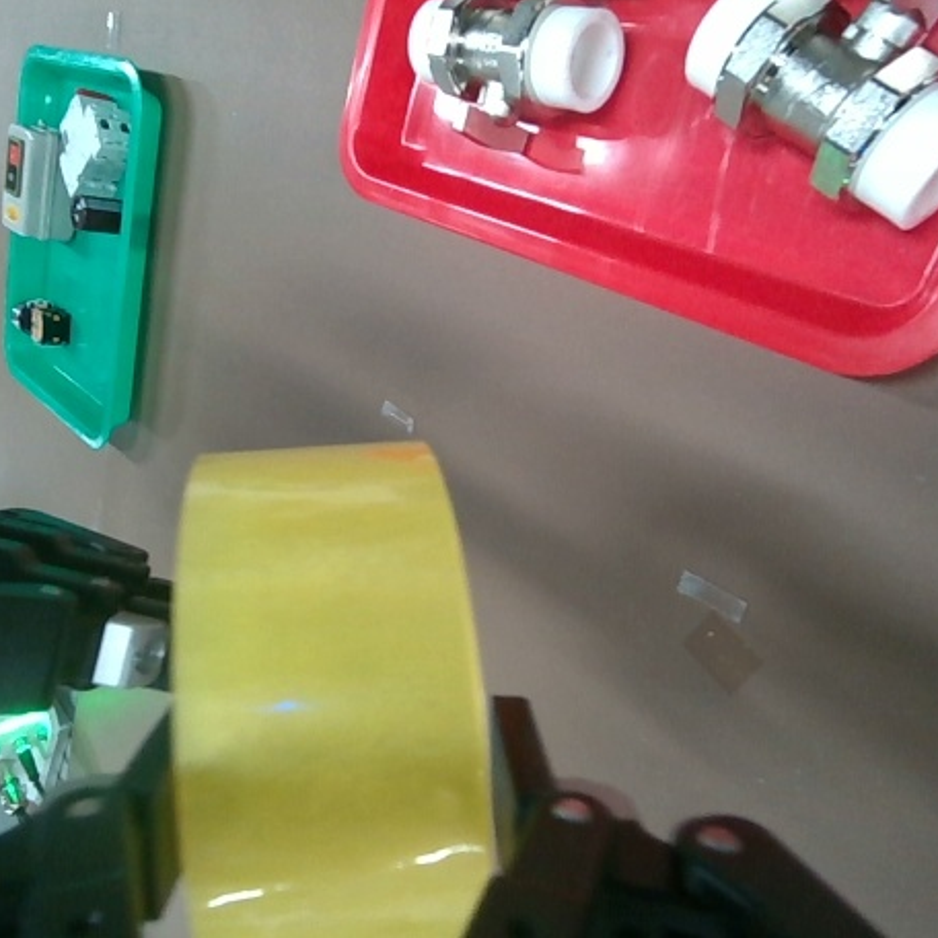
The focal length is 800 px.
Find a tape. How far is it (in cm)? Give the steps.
Pixel: (330, 712)
Edge pixels: (175, 699), (481, 688)
Size in pixels = sqrt((481 - 175)^2 + (699 - 688)^2) = 306 px
Real size: about 4.9 cm
Depth = focal length * real size / size in pixels = 800 * 4.9 / 306 = 12.8 cm
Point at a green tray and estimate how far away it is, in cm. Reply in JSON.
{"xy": [91, 274], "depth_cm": 75.8}
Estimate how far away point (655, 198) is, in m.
0.354
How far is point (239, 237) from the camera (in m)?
0.588
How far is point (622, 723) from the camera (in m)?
0.391
